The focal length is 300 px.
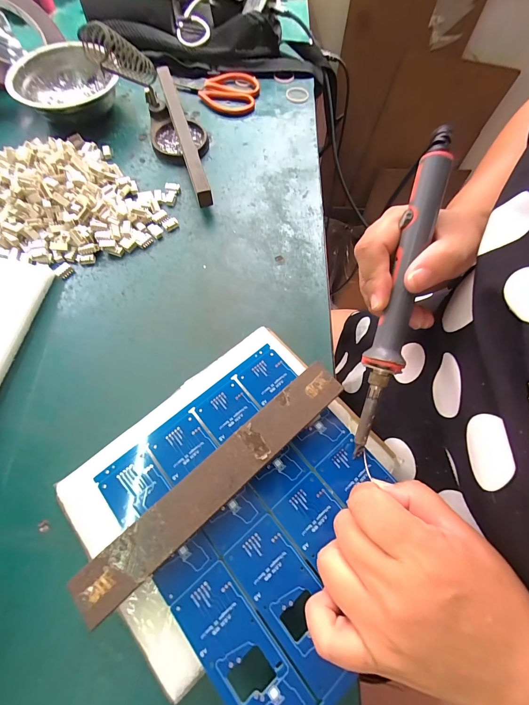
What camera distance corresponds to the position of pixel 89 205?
314mm

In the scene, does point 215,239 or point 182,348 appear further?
point 215,239

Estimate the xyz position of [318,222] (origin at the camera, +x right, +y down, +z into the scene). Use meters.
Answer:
(0.061, -0.145, 0.340)

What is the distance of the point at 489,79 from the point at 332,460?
84.0 centimetres

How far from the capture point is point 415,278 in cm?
18.3

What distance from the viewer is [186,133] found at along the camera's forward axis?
34.1 centimetres

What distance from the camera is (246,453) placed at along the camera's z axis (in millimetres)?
208

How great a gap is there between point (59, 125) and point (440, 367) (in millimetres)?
505

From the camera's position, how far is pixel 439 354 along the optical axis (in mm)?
224

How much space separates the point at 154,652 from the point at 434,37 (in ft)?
3.020

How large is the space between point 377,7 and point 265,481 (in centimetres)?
75.3

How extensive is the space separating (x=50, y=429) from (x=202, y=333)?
5.80 inches

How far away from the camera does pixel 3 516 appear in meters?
0.223

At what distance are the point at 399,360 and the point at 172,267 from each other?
0.233m

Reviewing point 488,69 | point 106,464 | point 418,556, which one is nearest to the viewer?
point 418,556

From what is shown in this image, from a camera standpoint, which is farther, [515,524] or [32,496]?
[32,496]

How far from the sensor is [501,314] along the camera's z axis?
0.541 ft

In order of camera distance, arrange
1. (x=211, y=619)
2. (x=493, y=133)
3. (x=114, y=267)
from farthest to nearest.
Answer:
(x=493, y=133)
(x=114, y=267)
(x=211, y=619)

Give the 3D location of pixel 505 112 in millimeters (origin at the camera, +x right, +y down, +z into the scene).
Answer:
(528, -525, 666)

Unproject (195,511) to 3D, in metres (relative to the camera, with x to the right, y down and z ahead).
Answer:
(-0.044, 0.101, 0.193)

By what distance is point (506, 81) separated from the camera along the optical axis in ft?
2.015

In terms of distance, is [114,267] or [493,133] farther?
[493,133]

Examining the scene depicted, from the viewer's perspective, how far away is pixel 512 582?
0.490ft
